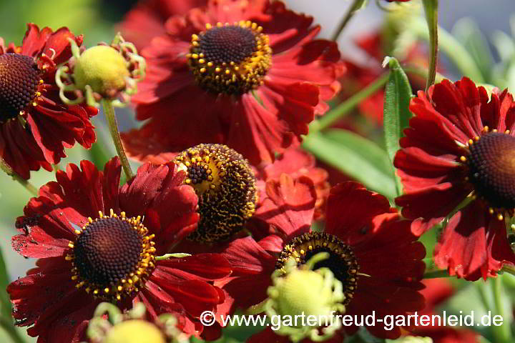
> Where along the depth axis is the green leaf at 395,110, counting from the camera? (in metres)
0.252
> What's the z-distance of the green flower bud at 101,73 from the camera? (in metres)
0.222
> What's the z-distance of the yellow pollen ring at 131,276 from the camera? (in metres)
0.235
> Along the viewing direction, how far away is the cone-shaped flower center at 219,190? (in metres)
0.245
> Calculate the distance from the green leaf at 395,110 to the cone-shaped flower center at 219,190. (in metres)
0.046
